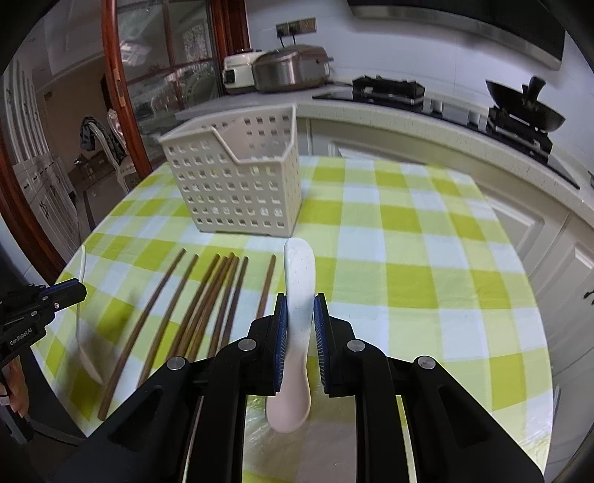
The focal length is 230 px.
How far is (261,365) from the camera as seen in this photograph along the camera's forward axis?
0.232 feet

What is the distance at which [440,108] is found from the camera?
1.334 feet

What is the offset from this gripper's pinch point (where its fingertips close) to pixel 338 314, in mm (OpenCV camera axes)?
(36, 29, 79)

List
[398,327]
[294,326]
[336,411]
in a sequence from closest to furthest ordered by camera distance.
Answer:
[294,326] → [336,411] → [398,327]

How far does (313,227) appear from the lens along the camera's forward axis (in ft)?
0.98

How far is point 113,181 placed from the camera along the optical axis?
8.939ft

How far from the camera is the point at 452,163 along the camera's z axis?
1.308 ft

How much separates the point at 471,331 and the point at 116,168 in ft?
8.38

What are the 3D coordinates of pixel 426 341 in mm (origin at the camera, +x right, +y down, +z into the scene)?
(118, 88, 175)

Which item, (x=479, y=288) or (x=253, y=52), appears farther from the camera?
(x=253, y=52)

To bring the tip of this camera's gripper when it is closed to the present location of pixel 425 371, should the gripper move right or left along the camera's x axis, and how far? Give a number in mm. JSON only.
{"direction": "right", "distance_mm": 41}

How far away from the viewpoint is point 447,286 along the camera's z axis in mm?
213

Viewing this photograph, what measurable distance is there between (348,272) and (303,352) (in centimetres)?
14.1

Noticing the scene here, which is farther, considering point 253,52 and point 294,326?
point 253,52

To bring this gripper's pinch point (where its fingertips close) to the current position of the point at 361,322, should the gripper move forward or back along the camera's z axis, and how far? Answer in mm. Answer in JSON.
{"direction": "forward", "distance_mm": 70}

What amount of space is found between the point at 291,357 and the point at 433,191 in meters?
0.37

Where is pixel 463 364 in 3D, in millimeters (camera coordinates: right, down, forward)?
(153, 110, 150)

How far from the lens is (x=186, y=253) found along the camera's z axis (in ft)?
0.93

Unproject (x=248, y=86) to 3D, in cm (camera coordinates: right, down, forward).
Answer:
(-24.1, -76.9, 89.2)

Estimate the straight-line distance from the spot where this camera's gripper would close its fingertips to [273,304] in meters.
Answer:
0.10

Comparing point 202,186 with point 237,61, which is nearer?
point 202,186

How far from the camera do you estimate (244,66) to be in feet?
2.70

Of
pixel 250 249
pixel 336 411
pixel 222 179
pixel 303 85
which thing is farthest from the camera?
pixel 303 85

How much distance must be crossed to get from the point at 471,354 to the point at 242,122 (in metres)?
0.37

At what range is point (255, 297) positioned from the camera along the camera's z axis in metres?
0.23

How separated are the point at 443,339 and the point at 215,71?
165.6cm

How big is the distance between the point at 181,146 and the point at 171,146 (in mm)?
14
